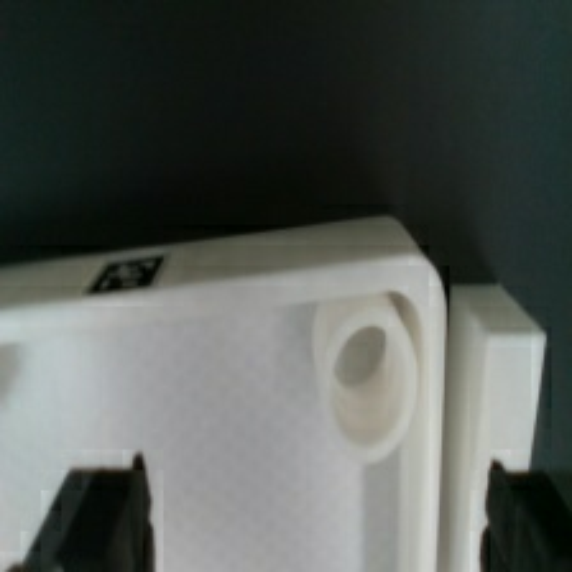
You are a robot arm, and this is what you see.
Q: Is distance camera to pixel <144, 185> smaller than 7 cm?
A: No.
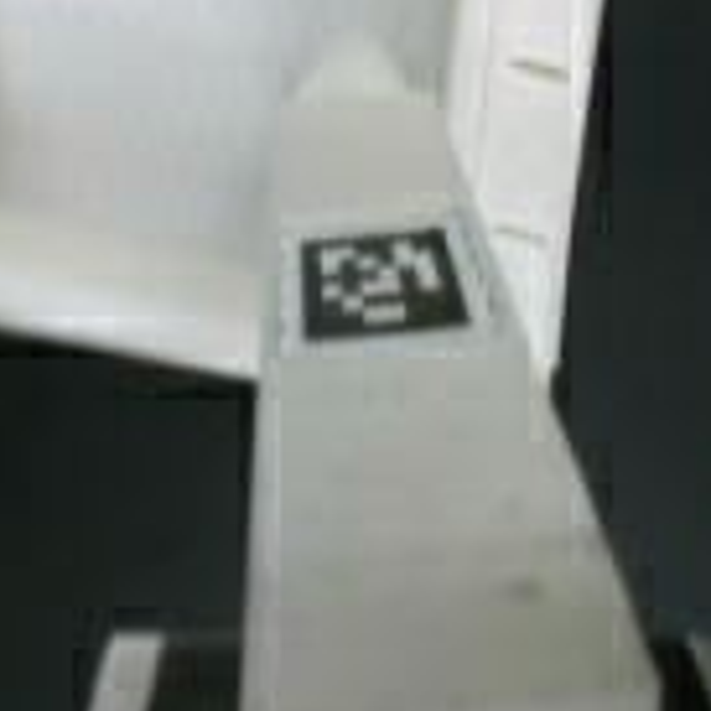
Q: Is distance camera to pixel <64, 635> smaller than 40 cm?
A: Yes.
